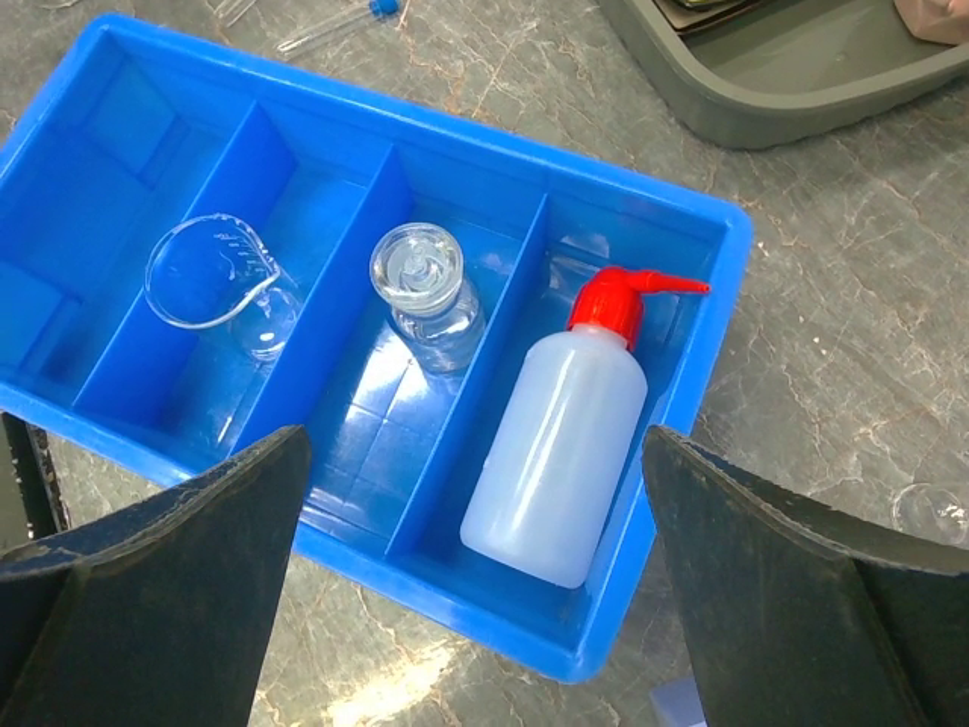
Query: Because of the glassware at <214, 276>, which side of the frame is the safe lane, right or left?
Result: right
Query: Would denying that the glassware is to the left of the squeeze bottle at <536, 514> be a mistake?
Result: yes
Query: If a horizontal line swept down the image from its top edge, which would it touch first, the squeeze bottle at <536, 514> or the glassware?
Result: the glassware
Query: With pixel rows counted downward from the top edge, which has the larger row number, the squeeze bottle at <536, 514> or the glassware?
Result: the squeeze bottle
